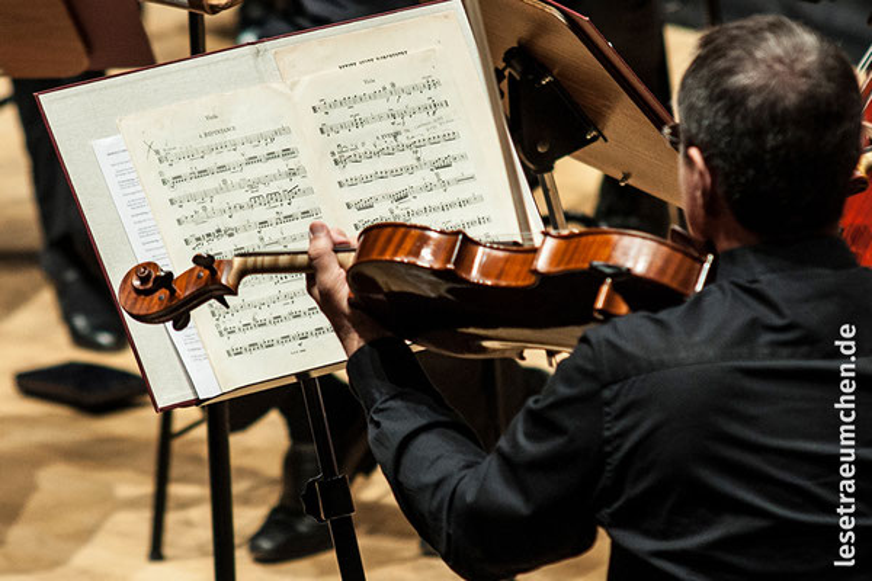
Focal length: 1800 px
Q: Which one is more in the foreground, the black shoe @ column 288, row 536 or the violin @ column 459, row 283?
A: The violin
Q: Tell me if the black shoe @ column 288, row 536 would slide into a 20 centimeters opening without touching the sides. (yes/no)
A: Yes
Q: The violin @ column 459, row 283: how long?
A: 27.4 inches
